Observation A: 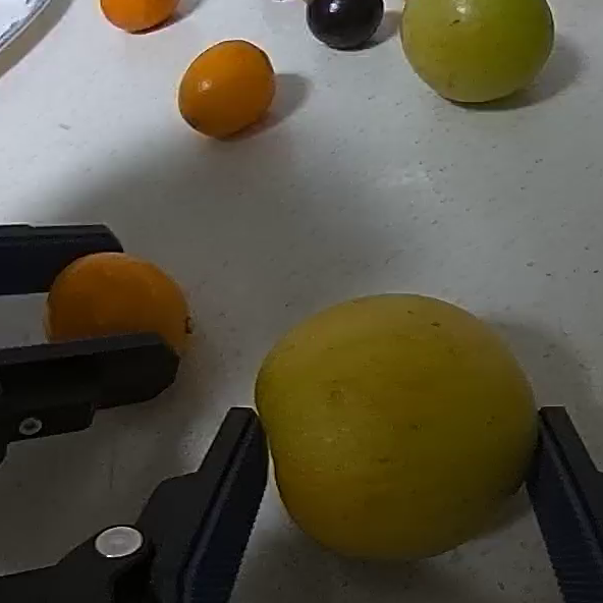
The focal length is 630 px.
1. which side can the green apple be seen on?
right
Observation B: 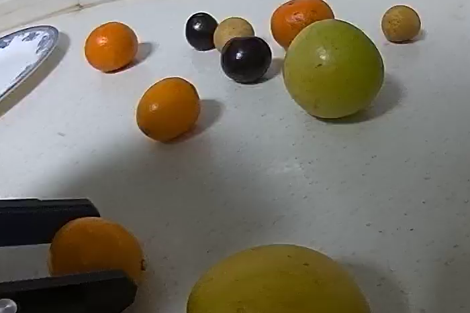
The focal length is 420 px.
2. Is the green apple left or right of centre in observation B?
right
